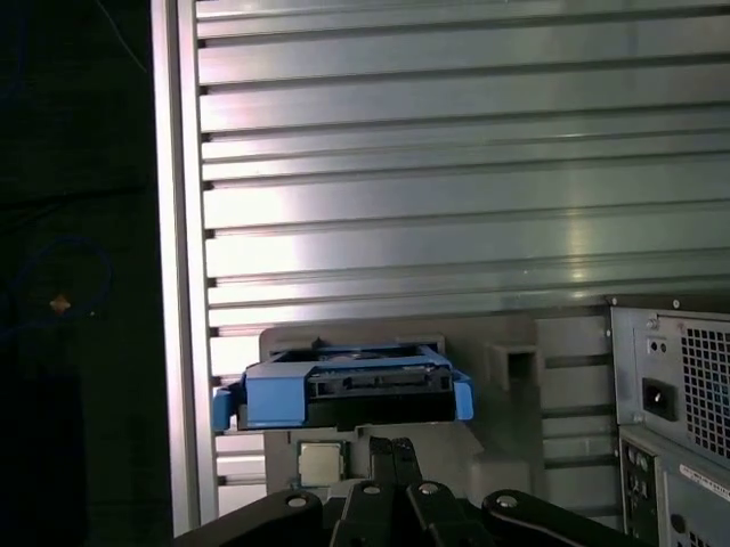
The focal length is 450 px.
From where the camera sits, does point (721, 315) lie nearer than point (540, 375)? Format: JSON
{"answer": true}
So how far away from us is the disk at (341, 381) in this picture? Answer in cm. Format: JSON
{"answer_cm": 20.6}
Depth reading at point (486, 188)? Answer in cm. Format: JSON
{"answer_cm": 36.3}
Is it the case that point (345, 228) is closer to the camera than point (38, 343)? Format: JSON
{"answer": true}
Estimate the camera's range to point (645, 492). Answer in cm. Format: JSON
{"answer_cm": 31.4}
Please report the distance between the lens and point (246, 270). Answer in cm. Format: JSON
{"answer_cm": 36.4}
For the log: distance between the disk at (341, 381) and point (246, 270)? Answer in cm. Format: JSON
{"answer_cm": 18.7}
